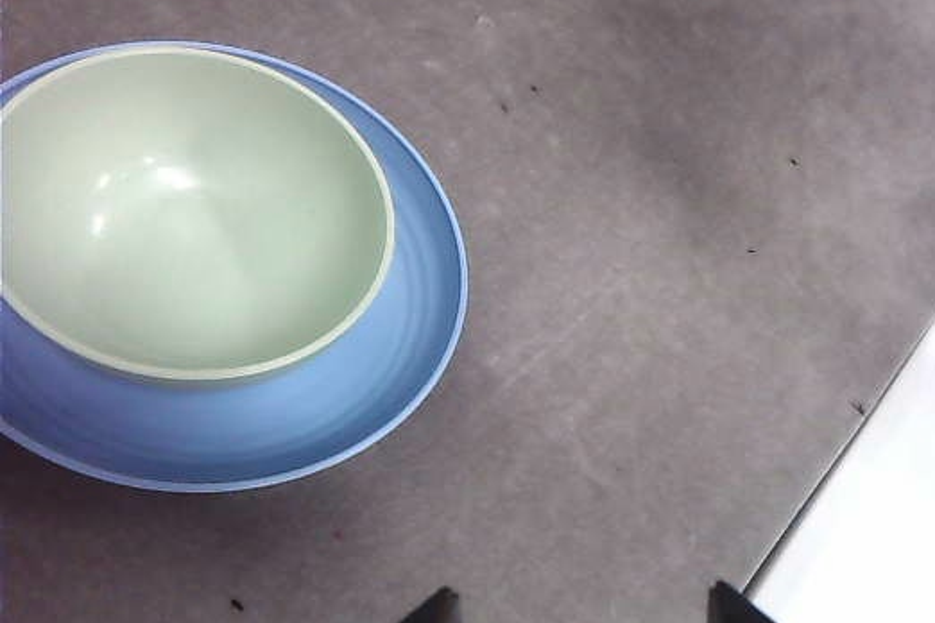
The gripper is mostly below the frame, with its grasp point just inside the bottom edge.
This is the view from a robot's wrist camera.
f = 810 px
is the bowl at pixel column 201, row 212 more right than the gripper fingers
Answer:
No.
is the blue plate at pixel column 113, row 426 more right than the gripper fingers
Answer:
No.
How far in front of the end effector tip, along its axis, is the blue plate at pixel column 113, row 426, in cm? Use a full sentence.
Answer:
The forward offset of the blue plate at pixel column 113, row 426 from the gripper's fingertips along the gripper's axis is 15.6 centimetres.
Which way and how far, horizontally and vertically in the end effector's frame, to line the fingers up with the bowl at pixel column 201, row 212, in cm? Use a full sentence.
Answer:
Aligning the claw with the bowl at pixel column 201, row 212 in the gripper frame takes 16.1 centimetres left and 3.1 centimetres up.
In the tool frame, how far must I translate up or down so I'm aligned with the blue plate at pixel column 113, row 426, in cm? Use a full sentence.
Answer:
The gripper's vertical error to the blue plate at pixel column 113, row 426, expressed in its own frame, is 3.1 centimetres down.
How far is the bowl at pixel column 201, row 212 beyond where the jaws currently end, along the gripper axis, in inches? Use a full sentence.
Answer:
For the fingertips to be even with the bowl at pixel column 201, row 212, the arm must advance 9.6 inches.
